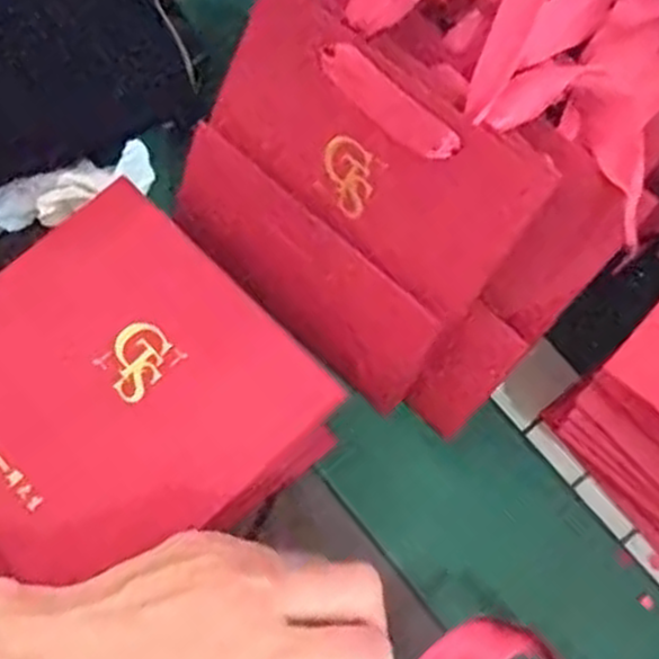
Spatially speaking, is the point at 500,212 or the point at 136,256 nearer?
the point at 500,212

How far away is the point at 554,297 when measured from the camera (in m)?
0.34

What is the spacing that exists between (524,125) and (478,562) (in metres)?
0.19

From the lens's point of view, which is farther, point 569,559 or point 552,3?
point 569,559

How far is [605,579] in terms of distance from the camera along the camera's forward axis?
14.67 inches

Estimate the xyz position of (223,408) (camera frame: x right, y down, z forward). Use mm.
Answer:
(-43, 32, 350)

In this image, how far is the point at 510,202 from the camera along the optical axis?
323 mm

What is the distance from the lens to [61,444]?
1.144 ft

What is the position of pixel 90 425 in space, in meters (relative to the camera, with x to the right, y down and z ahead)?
(-0.098, 0.039, 0.350)

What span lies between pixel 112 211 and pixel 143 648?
0.19 m

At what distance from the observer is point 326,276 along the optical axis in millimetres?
389

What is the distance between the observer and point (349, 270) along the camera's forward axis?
37.8cm

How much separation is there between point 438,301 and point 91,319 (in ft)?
0.48

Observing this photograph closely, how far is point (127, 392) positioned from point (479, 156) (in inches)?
6.68

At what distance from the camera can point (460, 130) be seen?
31.9cm

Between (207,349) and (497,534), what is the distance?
154mm

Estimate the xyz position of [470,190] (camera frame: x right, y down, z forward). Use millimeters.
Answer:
(54, -53, 326)

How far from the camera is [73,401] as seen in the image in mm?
353

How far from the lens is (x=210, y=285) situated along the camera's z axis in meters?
0.36

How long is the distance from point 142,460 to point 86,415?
1.22 inches
